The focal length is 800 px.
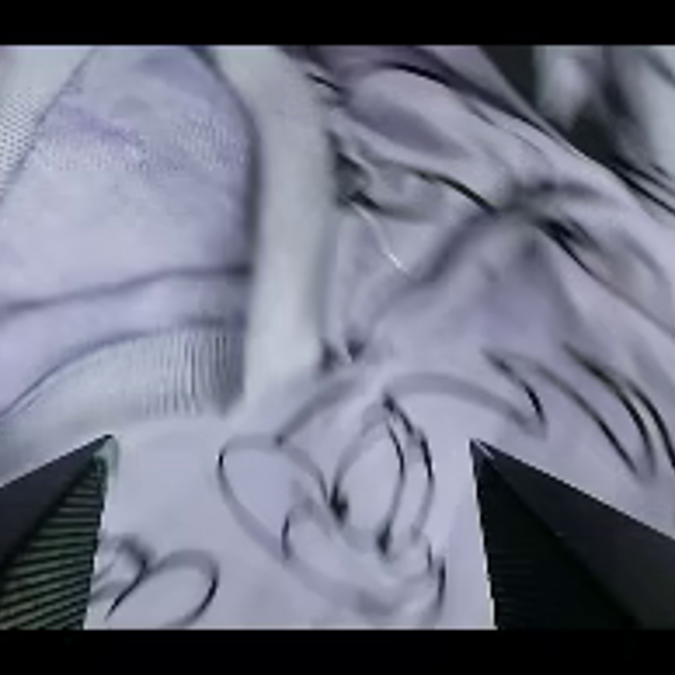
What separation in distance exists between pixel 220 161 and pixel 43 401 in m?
0.082

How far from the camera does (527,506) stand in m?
0.141

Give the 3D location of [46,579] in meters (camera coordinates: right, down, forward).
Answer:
(-0.047, 0.039, 0.124)

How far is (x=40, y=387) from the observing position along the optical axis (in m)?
0.213

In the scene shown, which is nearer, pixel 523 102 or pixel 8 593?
pixel 8 593

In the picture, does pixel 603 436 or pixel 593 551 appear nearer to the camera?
pixel 593 551

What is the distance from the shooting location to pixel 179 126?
0.217m

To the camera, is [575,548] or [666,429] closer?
[575,548]

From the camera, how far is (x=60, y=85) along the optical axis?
0.212m

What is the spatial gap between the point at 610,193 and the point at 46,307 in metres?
0.171

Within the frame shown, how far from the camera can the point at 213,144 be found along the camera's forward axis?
219mm

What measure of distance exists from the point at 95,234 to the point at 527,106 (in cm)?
13.4

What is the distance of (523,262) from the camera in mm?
251

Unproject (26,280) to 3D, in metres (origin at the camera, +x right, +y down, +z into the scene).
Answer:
(-0.084, -0.016, 0.212)

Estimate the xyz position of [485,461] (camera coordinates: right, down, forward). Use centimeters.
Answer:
(3.0, 2.5, 16.4)

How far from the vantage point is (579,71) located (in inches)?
9.87

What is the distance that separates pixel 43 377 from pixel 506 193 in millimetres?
147

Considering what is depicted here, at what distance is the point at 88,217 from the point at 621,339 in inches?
6.49

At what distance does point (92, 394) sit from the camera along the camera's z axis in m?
0.215

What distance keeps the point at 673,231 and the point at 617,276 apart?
0.071 feet

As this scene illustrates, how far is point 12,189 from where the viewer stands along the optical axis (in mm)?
211
